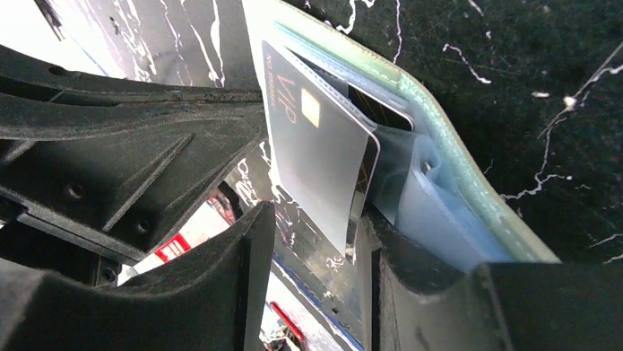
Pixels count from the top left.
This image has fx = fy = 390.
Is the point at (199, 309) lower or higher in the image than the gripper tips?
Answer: lower
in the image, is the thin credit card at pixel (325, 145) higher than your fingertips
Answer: yes
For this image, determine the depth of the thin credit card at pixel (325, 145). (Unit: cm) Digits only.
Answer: 12.9
